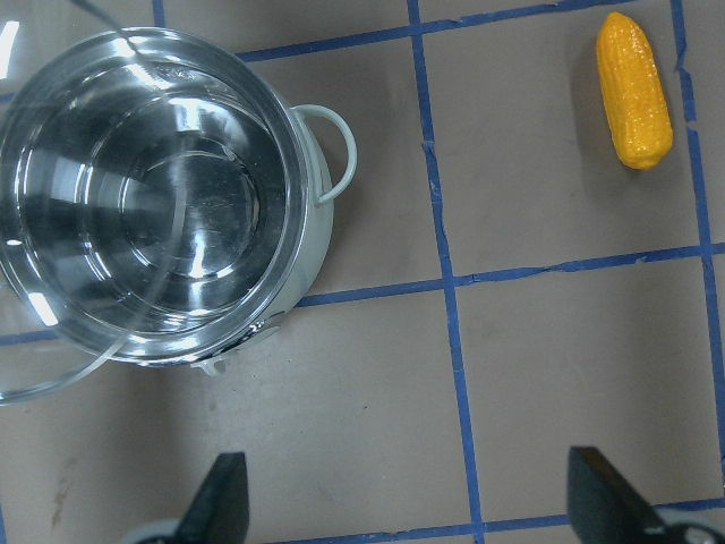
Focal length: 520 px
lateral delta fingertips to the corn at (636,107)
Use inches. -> Around 8.5 inches right.
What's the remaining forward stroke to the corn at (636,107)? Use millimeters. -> 296 millimeters.
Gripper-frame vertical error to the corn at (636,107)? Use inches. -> Go 6.7 inches up.
